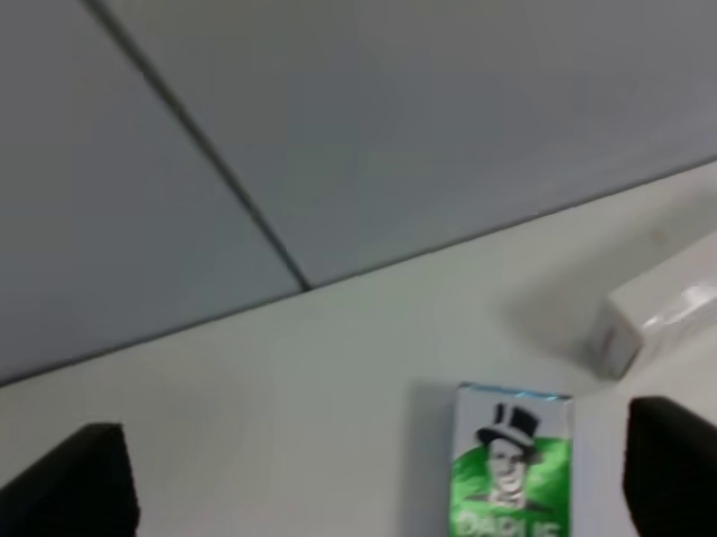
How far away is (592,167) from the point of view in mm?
401

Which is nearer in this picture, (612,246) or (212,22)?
(212,22)

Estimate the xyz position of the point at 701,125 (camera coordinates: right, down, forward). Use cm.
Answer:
(19.9, -8.6, 40.5)

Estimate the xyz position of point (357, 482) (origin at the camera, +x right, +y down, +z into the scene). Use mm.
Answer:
(-4, 102, 329)

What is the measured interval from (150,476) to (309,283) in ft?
0.422

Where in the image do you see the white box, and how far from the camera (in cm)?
[655,319], 31.5 cm

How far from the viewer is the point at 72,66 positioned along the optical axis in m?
0.223

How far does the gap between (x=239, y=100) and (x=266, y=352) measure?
145mm

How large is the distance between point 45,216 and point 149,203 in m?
0.042

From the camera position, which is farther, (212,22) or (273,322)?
(273,322)

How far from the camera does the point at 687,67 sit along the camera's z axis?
345 mm

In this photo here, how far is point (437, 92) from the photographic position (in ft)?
0.966

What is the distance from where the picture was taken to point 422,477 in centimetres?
32.7

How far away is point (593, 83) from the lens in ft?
1.085

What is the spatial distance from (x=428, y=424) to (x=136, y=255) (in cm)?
16.7

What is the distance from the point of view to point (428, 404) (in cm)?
34.1

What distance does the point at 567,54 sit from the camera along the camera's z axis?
305 mm

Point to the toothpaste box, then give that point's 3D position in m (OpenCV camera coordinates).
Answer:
[514,463], at (0.061, 0.080, 0.281)
